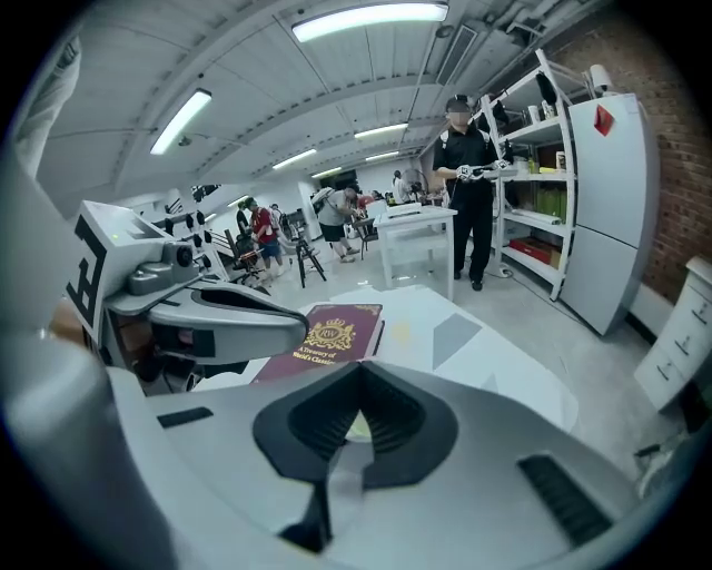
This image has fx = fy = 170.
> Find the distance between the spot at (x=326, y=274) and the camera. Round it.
269cm
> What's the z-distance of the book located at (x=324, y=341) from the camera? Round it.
25cm
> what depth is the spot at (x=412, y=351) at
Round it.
24cm
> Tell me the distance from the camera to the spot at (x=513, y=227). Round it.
166cm
